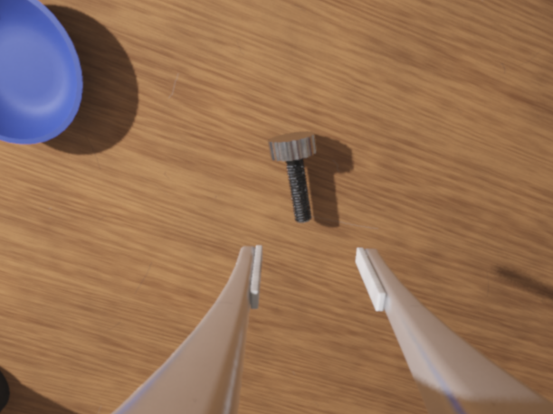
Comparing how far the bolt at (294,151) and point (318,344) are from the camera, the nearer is the bolt at (294,151).
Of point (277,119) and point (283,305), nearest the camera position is point (277,119).
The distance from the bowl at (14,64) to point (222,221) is 0.155 m.
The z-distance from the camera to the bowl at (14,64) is 0.213 m.
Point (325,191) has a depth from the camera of 0.241 m.
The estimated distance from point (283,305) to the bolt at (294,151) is 0.132 m.
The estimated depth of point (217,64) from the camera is 0.214 m.
